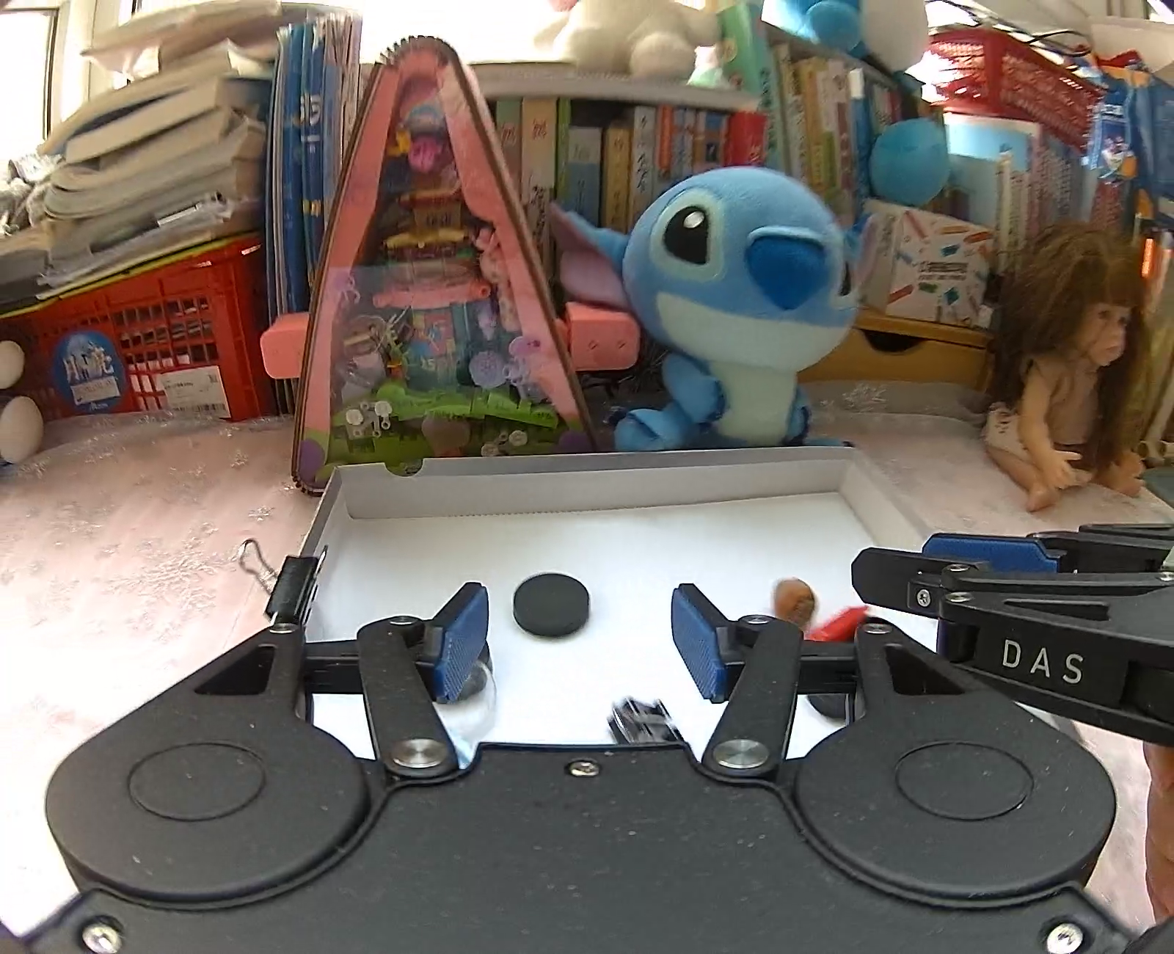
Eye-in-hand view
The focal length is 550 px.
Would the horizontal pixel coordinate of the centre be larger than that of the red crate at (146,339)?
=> Yes
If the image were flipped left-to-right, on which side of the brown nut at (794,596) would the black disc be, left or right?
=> Right
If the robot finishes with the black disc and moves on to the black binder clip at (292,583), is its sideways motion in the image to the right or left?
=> Left
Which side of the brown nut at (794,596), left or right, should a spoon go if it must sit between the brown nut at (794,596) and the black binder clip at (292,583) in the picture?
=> Left
